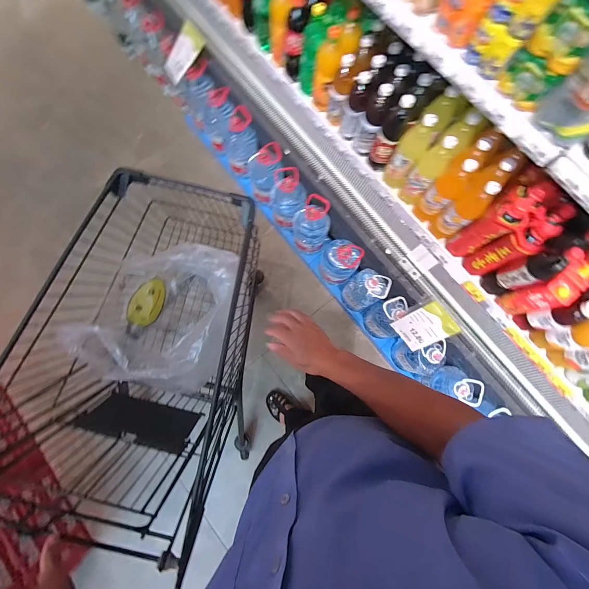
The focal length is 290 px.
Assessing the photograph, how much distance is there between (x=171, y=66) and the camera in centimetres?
119.9

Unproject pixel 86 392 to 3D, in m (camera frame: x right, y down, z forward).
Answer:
(-0.586, 0.274, 0.822)

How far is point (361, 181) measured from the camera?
1.143 meters

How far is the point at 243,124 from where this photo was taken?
3.771 ft

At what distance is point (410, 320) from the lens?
1.068 metres

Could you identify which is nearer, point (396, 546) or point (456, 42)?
point (396, 546)

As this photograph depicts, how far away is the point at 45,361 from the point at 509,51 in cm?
124.6

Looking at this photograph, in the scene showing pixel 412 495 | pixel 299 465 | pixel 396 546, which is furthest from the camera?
pixel 299 465

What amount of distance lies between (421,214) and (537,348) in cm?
59.2

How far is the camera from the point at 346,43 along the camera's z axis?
0.892m

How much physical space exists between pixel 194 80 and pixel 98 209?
904 mm

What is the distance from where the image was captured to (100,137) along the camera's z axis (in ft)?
4.782

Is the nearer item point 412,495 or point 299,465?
point 412,495

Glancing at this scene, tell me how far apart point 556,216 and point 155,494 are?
117.9 centimetres

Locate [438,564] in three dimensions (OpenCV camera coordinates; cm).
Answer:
(9.2, 17.2, 18.6)

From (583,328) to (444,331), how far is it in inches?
14.24

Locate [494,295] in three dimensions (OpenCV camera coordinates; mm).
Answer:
(696, 5, 1020)

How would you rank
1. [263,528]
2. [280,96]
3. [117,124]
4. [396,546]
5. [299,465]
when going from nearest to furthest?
[396,546] < [263,528] < [299,465] < [280,96] < [117,124]

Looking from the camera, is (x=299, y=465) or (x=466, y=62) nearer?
(x=299, y=465)

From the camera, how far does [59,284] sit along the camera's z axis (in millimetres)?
629

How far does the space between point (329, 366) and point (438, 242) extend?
76.7 centimetres

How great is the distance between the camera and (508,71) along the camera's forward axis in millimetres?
674

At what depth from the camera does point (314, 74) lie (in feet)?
3.358
